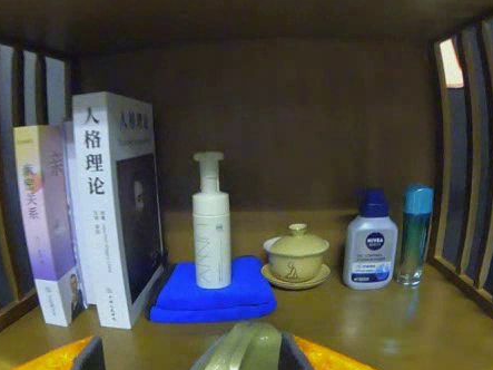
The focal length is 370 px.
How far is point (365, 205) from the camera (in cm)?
38.8
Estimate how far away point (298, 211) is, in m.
0.49
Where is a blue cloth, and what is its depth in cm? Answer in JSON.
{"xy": [235, 303], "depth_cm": 36.2}
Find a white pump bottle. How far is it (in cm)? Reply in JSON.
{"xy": [210, 200], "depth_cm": 40.2}
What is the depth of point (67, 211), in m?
0.35
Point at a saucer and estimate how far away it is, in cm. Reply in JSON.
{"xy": [308, 283], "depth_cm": 40.6}
